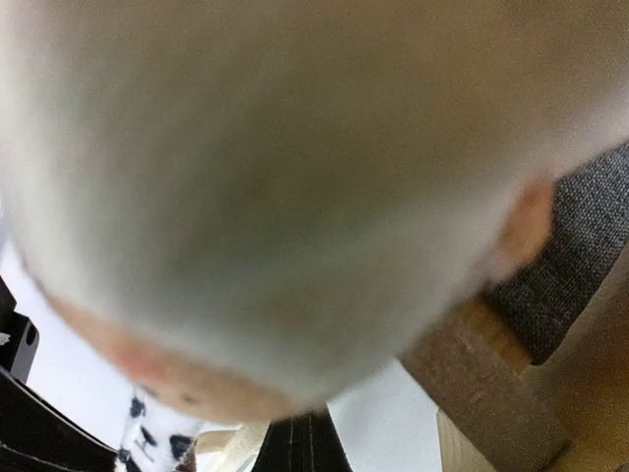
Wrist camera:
Q: how far away is the spot at pixel (282, 457) from the camera in this shot
Measure in centimetres.
A: ~6.2 cm.
Q: Estimate, in the real 3D scene, the distance from the spot at pixel (368, 440) to the spot at pixel (412, 427). Measure in centimetres.
A: ~1.9 cm.
Q: I need the actual distance from the spot at pixel (91, 405) to the spot at pixel (393, 424), not the on-screen one. Measure in centimetres.
A: ~18.8 cm.
Q: is the spot at pixel (368, 440) further away than 6 cm from cam
A: Yes.
Q: Find which of the spot at pixel (91, 405) and the spot at pixel (359, 458) lies farther from the camera.
A: The spot at pixel (91, 405).
Q: How much distance lies between the spot at pixel (359, 458) and the spot at pixel (391, 386), point to point in centimetres?
A: ~3.4 cm.
Q: From the camera, how far is the spot at pixel (393, 424) in centimetres?
A: ~11.9 cm.
